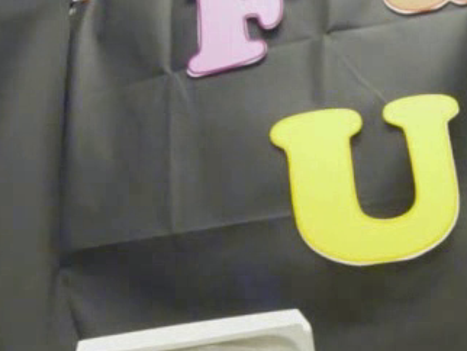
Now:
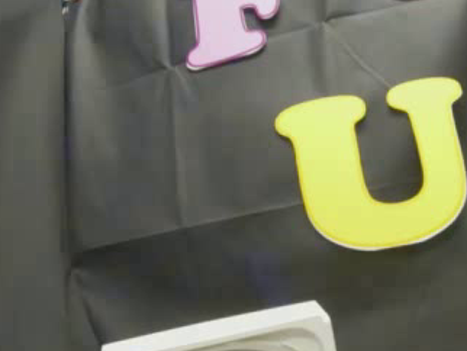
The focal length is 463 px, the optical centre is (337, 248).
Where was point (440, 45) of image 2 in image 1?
[439, 62]
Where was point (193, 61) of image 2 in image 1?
[193, 68]
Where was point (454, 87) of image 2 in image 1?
[451, 105]
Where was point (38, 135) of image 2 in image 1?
[36, 133]
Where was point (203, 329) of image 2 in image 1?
[181, 332]
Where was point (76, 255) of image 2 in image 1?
[64, 255]
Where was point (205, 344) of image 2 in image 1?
[182, 346]
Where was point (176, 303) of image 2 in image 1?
[160, 309]
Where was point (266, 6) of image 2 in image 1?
[269, 16]
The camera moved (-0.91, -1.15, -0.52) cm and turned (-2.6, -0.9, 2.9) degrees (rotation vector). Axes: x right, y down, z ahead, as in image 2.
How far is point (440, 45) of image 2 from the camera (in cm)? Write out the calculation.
Match in image 1: (439, 62)
Lens distortion: too large to triangulate
Depth ≈ 83.3 cm
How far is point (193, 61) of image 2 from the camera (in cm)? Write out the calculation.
Match in image 1: (193, 68)
Lens distortion: too large to triangulate
Depth ≈ 93.7 cm
